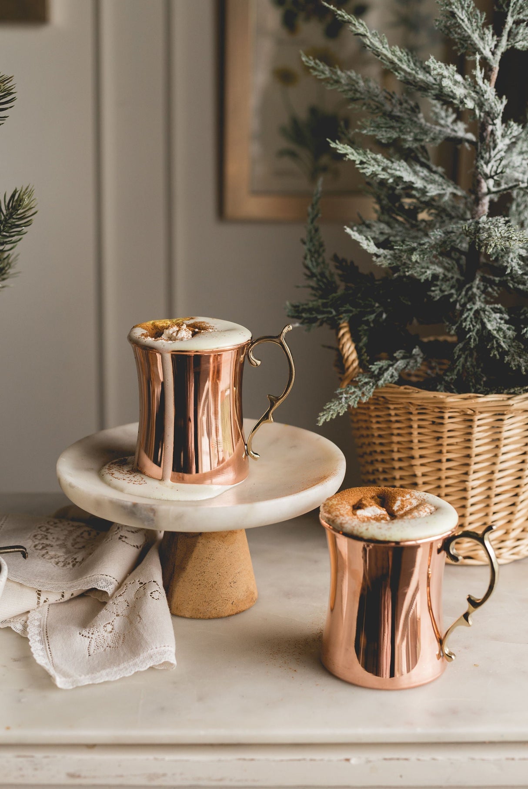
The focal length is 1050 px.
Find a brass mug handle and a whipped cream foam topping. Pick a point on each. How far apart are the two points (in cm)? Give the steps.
Brass mug handle: pixel (271, 398), depth ≈ 78.5 cm
Whipped cream foam topping: pixel (388, 514), depth ≈ 68.9 cm
Difference across the image ≈ 10.8 cm
Depth difference = 78.5 − 68.9 = 9.6 cm
Straight-line distance = √(difference across the image² + depth difference²) = √(10.8² + 9.6²) = 14.4 cm
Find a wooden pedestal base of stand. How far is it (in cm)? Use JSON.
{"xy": [208, 573], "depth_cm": 76.2}
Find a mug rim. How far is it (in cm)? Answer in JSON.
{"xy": [388, 541], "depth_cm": 65.2}
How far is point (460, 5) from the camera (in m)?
0.79
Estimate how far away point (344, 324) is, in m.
0.85
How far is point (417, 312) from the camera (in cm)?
86.3
